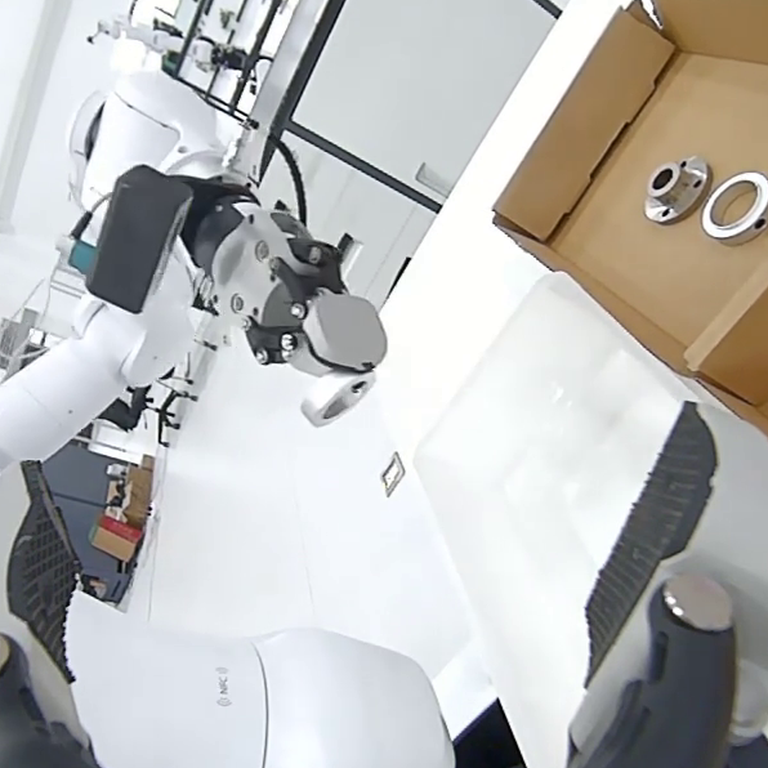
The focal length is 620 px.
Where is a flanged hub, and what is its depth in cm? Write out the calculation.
Pixel: (673, 190)
Edge pixels: (653, 220), (697, 157)
Span in the image = sqrt((697 - 653)**2 + (220 - 157)**2) = 77 px
Physical span ~ 5.8 cm
Depth = focal length * physical span / span in the image = 620 * 5.8 / 77 = 46.7 cm
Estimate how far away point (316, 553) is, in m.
2.607
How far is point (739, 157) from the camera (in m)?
0.449
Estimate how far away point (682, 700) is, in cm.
6.4
